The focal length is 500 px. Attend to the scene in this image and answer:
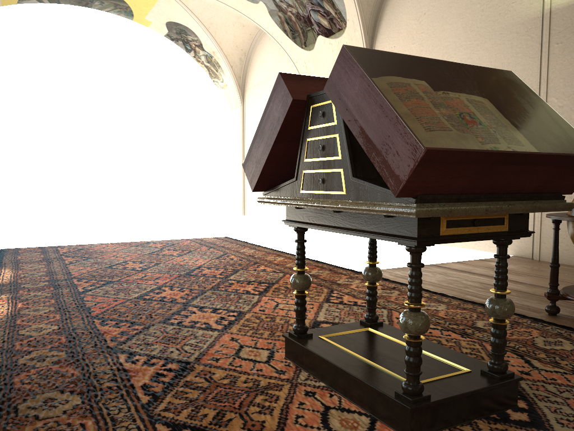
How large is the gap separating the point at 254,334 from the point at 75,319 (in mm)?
1745

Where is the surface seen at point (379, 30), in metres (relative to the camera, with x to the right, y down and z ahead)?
(2.19, -4.65, 11.83)

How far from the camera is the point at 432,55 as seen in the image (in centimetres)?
1035

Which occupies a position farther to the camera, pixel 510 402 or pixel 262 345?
pixel 262 345

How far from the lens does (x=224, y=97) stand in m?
20.1

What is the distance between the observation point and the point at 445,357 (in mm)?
3109

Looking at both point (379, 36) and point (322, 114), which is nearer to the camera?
point (322, 114)

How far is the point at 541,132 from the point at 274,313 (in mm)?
3010

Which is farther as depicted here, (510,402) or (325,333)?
(325,333)

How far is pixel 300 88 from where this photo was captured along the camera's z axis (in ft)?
9.94

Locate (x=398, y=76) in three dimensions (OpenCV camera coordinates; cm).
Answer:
(54, -72, 241)

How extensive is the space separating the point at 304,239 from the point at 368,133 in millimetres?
1318

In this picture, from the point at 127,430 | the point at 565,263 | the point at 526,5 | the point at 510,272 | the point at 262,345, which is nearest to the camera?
the point at 127,430

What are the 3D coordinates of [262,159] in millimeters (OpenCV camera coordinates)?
(-163, -439, 3322)

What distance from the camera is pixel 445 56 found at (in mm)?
10032

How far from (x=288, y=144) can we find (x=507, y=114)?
1.31m

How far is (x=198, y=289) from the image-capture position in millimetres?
5894

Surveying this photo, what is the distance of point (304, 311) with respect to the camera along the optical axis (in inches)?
138

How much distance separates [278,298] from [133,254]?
4239 millimetres

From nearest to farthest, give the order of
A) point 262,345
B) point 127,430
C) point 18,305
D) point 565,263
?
point 127,430, point 262,345, point 18,305, point 565,263

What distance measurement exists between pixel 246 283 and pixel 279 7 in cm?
978

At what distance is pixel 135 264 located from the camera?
7760 mm

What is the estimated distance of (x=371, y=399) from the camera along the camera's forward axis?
8.89ft
